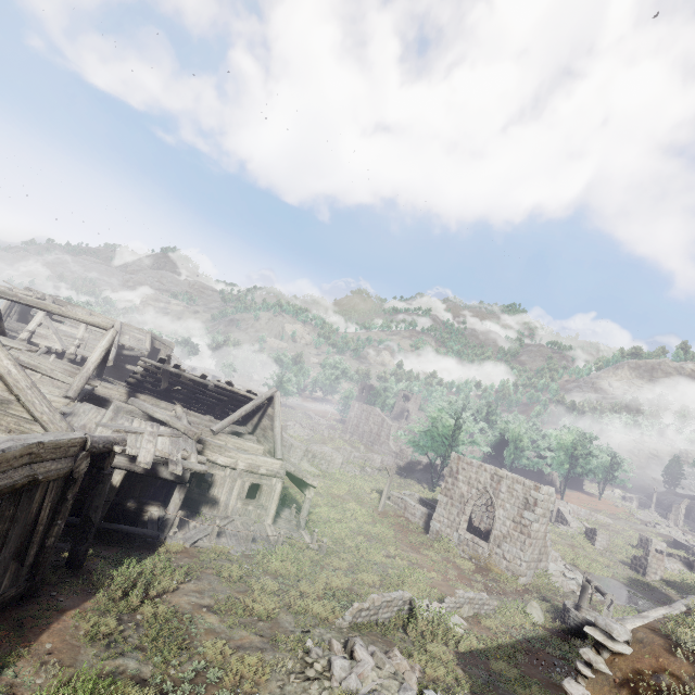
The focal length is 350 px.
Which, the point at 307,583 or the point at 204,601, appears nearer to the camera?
the point at 204,601

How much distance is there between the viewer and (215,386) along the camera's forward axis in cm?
2116

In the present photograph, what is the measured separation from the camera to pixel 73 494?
764 cm

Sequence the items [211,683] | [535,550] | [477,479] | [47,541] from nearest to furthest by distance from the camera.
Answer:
[211,683], [47,541], [535,550], [477,479]

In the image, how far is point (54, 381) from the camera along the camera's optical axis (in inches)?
543

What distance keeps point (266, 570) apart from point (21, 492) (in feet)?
29.7

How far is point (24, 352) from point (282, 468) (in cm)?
1191

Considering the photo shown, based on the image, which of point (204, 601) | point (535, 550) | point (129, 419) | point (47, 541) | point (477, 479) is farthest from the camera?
point (477, 479)

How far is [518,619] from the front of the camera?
12984mm

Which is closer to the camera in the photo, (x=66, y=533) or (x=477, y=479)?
(x=66, y=533)

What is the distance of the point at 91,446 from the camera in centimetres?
771

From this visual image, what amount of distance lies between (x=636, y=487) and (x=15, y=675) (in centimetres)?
10637

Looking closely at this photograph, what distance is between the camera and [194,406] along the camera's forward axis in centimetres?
2298

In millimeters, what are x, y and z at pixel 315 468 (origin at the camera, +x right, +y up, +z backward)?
(-3160, -11945, -34281)

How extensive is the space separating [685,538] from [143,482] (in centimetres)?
5398

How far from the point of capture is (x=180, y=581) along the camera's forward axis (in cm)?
1045

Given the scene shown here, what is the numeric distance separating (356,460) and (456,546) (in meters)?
23.5

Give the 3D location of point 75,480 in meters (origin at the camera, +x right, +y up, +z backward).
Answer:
(-5.94, -2.90, -7.58)

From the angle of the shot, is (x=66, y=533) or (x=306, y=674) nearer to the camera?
(x=306, y=674)

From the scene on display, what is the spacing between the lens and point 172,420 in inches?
613

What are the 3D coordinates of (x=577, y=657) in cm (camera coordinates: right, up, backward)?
(745, -1006, -1127)

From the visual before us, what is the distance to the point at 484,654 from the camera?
1003 cm

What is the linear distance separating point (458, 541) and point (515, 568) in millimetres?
3455
